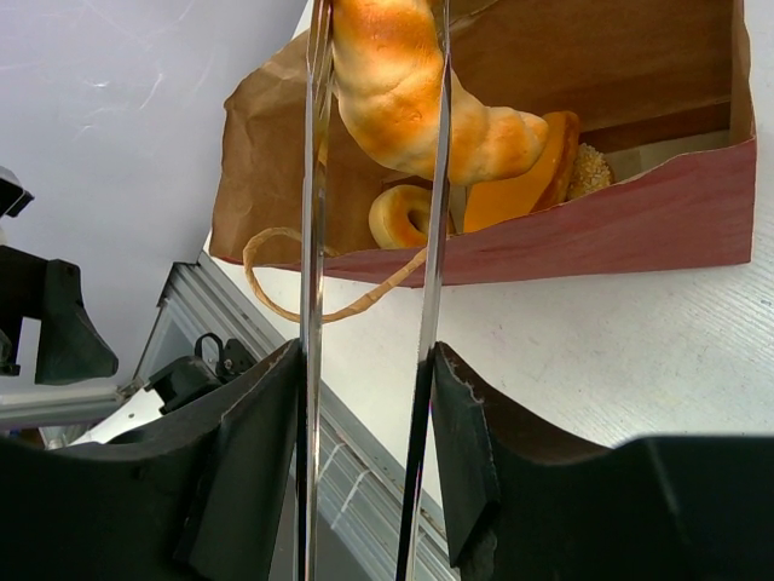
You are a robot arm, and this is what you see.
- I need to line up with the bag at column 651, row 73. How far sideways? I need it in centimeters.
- Right by 18.0 cm
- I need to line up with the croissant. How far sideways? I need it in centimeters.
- Right by 0.6 cm
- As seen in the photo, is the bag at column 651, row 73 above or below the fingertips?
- Above
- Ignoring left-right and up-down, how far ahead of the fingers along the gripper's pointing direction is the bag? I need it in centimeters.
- Approx. 23.1 cm
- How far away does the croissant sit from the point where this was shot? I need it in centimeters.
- Approx. 13.7 cm
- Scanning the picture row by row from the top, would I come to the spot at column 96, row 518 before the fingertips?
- No
